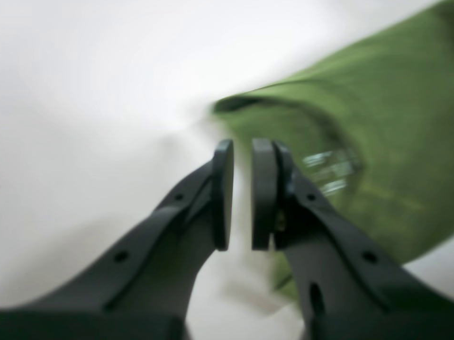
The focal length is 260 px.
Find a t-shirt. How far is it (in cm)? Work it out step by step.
Location: (438, 117)
Opposite edges: (354, 43), (443, 241)
Size in pixels = √((443 − 354)² + (241 − 43)²) = 217 px
Actual size ≈ 17.7 cm
Distance from the camera = focal length × actual size / size in pixels = 260 × 17.7 / 217 = 21.2 cm
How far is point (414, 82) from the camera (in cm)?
21.3
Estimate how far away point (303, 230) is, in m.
0.084
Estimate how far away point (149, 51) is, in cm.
24.6
